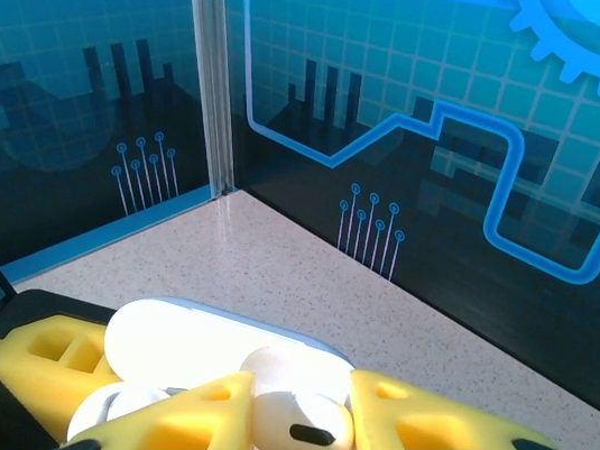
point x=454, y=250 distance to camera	59.7cm
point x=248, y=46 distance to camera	75.2cm
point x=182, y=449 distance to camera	7.3cm
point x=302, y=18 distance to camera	64.2cm
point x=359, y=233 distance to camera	71.9cm
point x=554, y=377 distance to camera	55.5cm
